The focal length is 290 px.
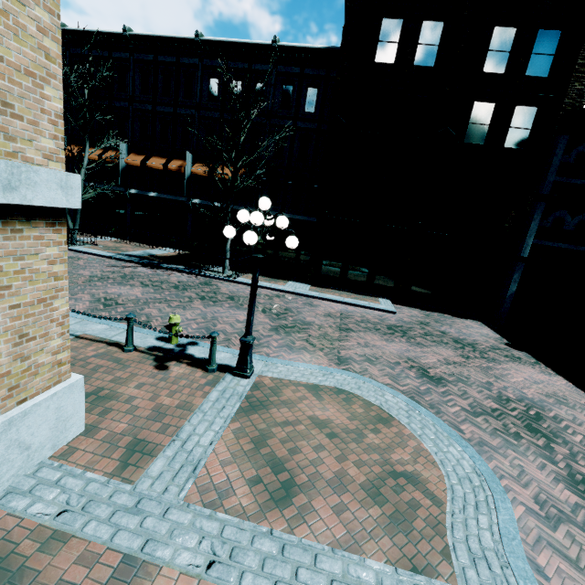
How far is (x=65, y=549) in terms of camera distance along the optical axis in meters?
2.83

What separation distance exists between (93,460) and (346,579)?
3333 mm

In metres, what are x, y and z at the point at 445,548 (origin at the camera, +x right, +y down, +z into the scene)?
(1.79, 2.99, 3.41)

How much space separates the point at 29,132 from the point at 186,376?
4536 mm

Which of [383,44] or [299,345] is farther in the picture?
[383,44]

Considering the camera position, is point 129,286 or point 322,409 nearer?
point 322,409

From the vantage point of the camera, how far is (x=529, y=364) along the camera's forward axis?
1009 centimetres

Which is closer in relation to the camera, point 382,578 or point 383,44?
point 382,578

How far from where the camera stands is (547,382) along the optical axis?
880 centimetres

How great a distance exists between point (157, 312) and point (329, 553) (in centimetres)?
818

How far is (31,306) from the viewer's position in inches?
129

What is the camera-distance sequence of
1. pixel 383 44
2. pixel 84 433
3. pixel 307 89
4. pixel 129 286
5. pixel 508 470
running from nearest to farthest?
pixel 84 433 → pixel 508 470 → pixel 129 286 → pixel 383 44 → pixel 307 89

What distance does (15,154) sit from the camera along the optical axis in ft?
9.32

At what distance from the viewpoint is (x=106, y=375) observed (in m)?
5.60

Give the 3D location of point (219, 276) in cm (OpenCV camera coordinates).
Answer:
(-374, -82, 1507)

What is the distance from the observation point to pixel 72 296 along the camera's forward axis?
9609mm

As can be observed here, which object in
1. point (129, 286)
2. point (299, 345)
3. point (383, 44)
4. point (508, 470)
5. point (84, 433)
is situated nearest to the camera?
point (84, 433)

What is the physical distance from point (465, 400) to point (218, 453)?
592 centimetres

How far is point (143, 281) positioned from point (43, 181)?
10373 millimetres

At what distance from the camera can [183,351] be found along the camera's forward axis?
6914 mm

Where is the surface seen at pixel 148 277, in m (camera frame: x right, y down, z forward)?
(-6.58, -0.69, 13.36)

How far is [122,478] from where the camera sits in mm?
3641

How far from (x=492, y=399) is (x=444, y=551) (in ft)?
16.5
